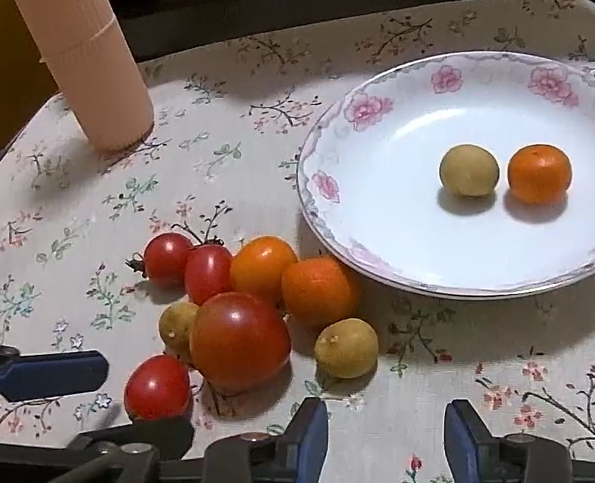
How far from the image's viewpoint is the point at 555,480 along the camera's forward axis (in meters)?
0.073

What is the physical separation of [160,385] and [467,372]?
0.441 ft

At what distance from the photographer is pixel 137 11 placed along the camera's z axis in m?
0.458

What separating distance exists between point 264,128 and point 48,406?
231 mm

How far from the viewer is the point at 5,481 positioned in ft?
0.418

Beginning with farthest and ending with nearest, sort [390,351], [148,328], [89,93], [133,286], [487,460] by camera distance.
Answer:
[89,93], [133,286], [148,328], [390,351], [487,460]

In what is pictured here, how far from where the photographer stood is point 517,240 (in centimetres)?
24.7

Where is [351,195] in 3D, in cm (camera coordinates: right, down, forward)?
(2.8, -2.4, 28.8)

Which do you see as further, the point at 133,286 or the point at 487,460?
the point at 133,286

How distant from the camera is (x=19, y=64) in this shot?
31.07 inches

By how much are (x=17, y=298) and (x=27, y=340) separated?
4.2cm

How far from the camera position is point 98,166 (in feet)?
1.321

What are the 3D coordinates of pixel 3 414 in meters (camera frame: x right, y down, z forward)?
(-0.176, 0.095, 0.272)

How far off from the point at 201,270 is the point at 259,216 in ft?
0.181

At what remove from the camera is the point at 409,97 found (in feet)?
1.058

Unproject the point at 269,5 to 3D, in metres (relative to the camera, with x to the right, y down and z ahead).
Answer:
(-0.028, -0.192, 0.412)

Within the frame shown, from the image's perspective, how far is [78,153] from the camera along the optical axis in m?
0.418

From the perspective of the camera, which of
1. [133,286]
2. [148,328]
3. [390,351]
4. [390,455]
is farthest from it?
[133,286]

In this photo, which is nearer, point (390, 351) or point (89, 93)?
point (390, 351)

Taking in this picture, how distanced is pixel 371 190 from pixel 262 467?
8.41 inches

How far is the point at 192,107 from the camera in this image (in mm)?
424

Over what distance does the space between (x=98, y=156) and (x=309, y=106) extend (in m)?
0.174

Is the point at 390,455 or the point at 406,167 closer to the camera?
the point at 390,455
